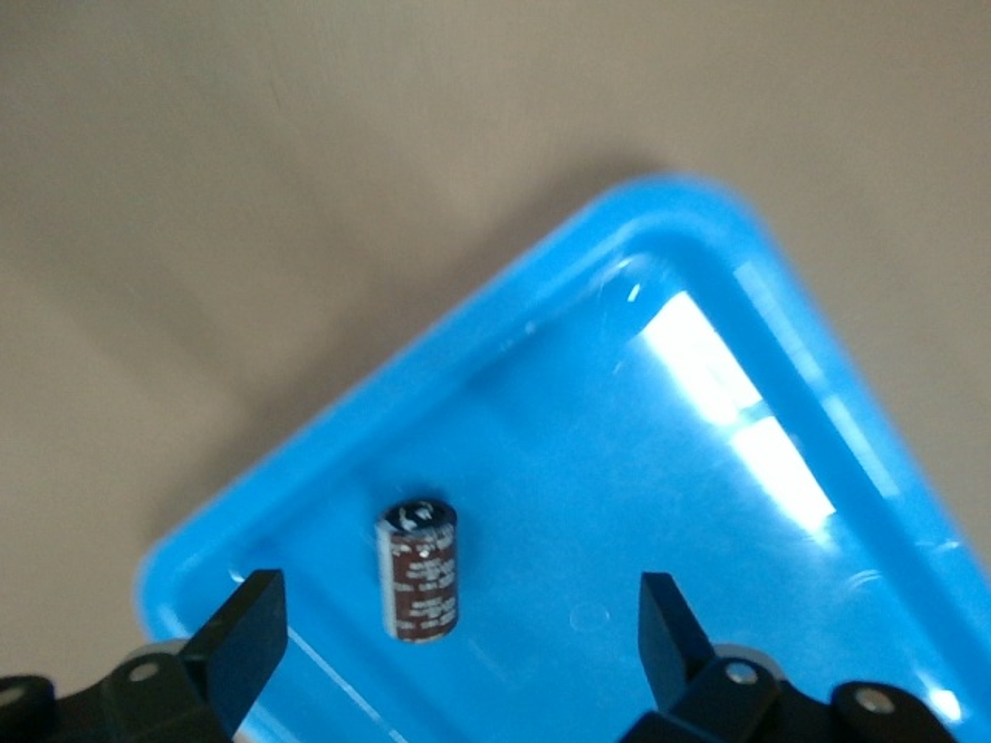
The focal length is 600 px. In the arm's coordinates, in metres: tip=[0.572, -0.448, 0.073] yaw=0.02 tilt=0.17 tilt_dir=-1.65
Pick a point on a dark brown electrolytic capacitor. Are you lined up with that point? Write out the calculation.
Dark brown electrolytic capacitor: pixel (420, 568)
Where the gripper would land: (476, 494)
Error right in the picture ≈ -0.019 m
Error up in the picture ≈ -0.018 m
Picture right, in the arm's axes = (cos(yaw), sin(yaw)) = (cos(0.02), sin(0.02)) = (1.000, 0.020)
Picture up, in the arm's axes = (-sin(yaw), cos(yaw)) = (-0.020, 1.000)
Move = error right × picture right + error up × picture up = -0.019 × (1.000, 0.020) + (-0.018) × (-0.020, 1.000) = (-0.019, -0.018) m
New position = tip + move = (0.572, -0.448) + (-0.019, -0.018) = (0.553, -0.466) m
Distance to move = √((-0.019)² + (-0.018)²) = 0.026 m
Lined up (within 0.02 m)? 0.026 ≥ 0.02, so no
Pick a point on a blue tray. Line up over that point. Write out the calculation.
Blue tray: pixel (649, 449)
Where the gripper would land: (476, 494)
Error right in the picture ≈ 0.065 m
Error up in the picture ≈ 0.018 m
Picture right, in the arm's axes = (cos(yaw), sin(yaw)) = (cos(0.02), sin(0.02)) = (1.000, 0.020)
Picture up, in the arm's axes = (-sin(yaw), cos(yaw)) = (-0.020, 1.000)
Move = error right × picture right + error up × picture up = 0.065 × (1.000, 0.020) + 0.018 × (-0.020, 1.000) = (0.065, 0.019) m
New position = tip + move = (0.572, -0.448) + (0.065, 0.019) = (0.637, -0.429) m
Distance to move = √(0.065² + 0.019²) = 0.068 m
Lined up already (within 0.02 m)? 0.068 ≥ 0.02, so no
